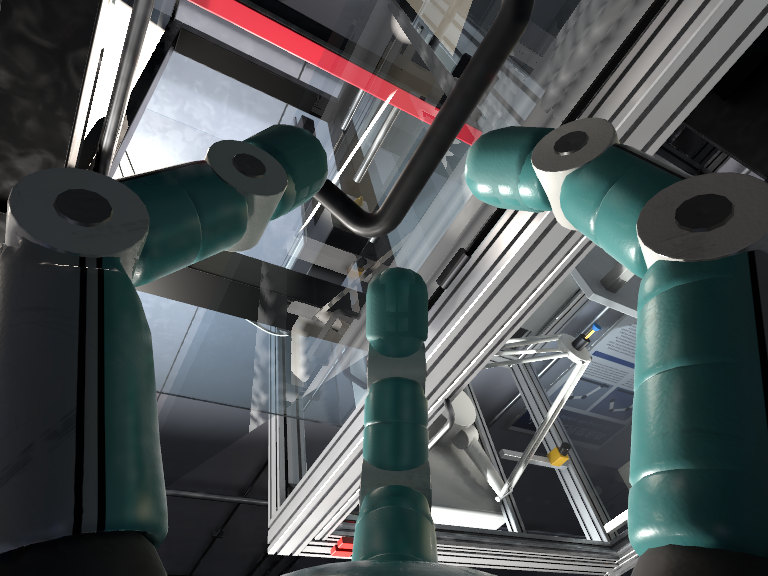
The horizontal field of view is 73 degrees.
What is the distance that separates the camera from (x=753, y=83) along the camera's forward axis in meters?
0.74

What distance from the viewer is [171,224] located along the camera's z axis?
8.3 cm

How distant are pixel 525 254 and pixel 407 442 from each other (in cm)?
48.8

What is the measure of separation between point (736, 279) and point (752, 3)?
524 millimetres

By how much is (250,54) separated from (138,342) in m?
1.25

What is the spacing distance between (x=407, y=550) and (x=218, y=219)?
78 millimetres

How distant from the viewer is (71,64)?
1.279 ft

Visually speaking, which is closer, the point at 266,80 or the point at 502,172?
the point at 502,172

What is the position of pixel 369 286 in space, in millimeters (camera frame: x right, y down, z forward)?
(-4, 0, 149)

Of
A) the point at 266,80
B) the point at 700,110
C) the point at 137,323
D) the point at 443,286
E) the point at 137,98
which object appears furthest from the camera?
the point at 266,80

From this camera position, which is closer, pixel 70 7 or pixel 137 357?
pixel 137 357

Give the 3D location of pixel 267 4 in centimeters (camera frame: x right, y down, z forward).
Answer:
(-10.1, -24.6, 44.7)

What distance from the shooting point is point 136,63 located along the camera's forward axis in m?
0.44

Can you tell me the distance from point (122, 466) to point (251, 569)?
10.497 ft

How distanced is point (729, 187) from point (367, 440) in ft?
0.33

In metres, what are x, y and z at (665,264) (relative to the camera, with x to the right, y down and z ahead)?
(0.039, -0.003, 0.071)

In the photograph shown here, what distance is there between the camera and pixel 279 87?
3.652ft

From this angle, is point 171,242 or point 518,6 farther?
point 518,6

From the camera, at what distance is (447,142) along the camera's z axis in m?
0.18

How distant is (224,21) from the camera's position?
1.11 m

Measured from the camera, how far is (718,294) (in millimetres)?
63

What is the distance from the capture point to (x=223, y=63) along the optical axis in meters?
1.06

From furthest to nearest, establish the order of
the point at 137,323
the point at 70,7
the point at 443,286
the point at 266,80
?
the point at 266,80 > the point at 443,286 > the point at 70,7 > the point at 137,323
